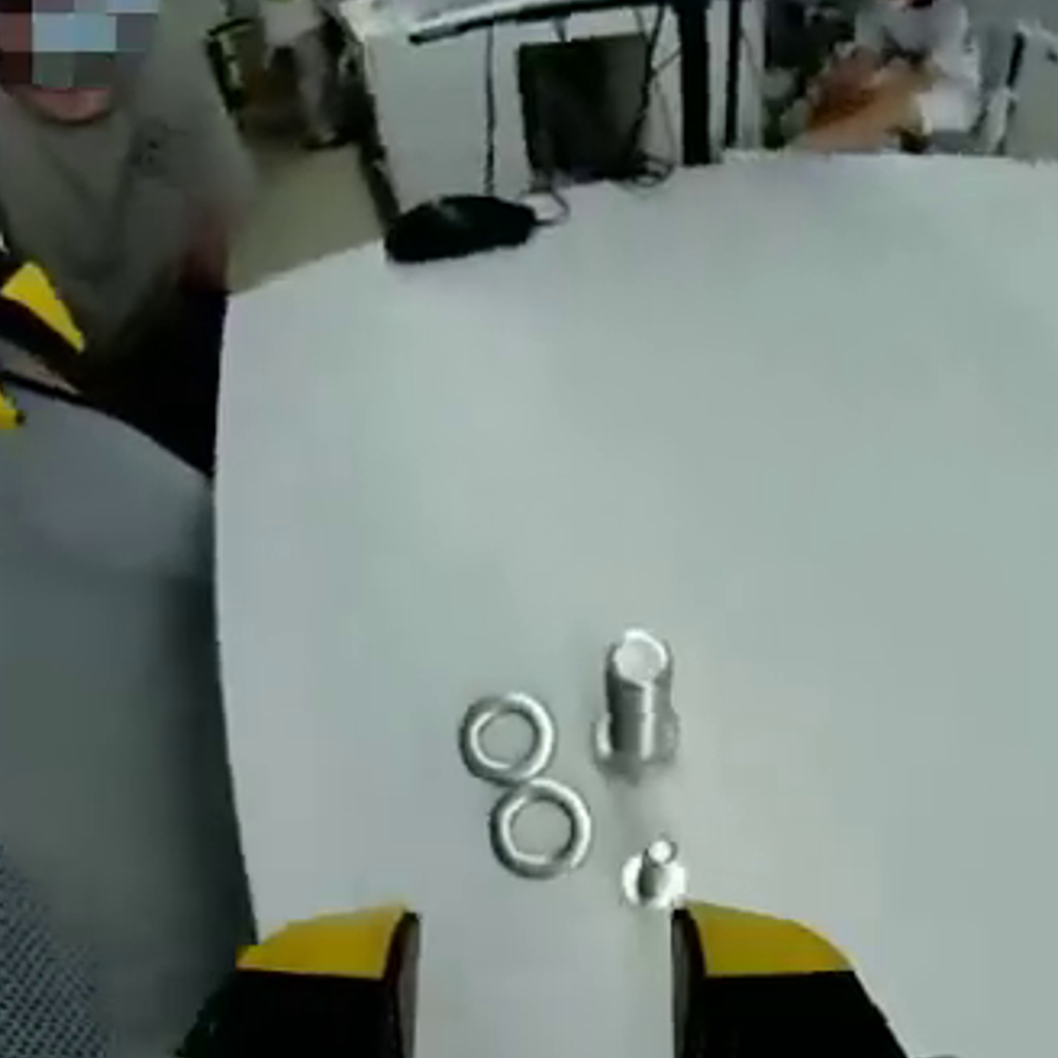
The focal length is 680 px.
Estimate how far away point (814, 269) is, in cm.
39.9
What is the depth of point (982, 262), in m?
0.394
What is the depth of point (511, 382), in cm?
36.7
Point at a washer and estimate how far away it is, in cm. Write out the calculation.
Position in the image: (537, 866)
Edge pixels: (491, 828), (591, 828)
Apparent size = 591 - 491 = 100 px
Real size ≈ 3.6 cm
Distance = focal length * real size / apparent size = 680 * 3.6 / 100 = 24.5 cm
